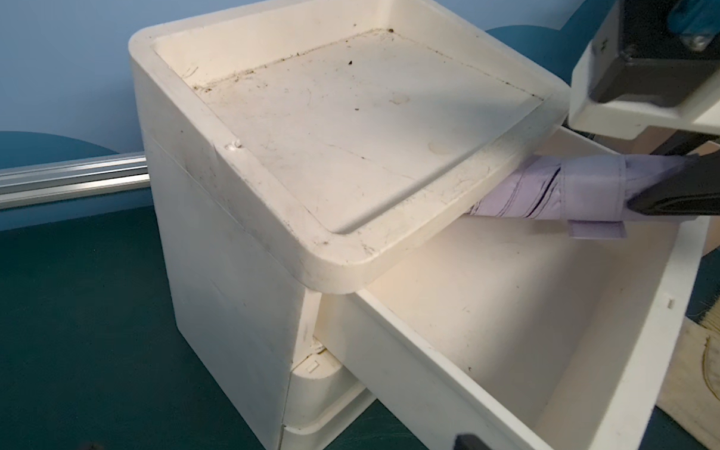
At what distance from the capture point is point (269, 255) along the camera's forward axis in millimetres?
196

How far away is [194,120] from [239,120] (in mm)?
52

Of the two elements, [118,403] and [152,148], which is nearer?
[152,148]

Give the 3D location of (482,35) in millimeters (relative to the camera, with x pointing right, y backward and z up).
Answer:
(95, -351, 144)

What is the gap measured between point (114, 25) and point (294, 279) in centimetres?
35.8

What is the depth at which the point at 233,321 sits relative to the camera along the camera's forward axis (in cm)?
26.9

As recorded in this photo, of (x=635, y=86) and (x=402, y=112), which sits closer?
(x=635, y=86)

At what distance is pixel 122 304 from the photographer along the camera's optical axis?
39.0cm

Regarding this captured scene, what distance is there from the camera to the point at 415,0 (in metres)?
0.368

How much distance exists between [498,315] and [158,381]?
29.7 cm

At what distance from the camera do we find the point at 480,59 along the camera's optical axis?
35.3 centimetres

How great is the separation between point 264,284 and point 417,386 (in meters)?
0.088

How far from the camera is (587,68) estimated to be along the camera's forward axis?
20.4 centimetres

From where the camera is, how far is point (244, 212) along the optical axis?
196 mm

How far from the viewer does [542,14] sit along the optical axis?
0.629m

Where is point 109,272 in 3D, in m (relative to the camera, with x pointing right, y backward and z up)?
(-0.284, -0.409, -0.052)

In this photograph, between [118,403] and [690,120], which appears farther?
[118,403]

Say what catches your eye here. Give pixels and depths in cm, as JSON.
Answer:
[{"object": "held lilac umbrella", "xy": [580, 188], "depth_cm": 26.5}]
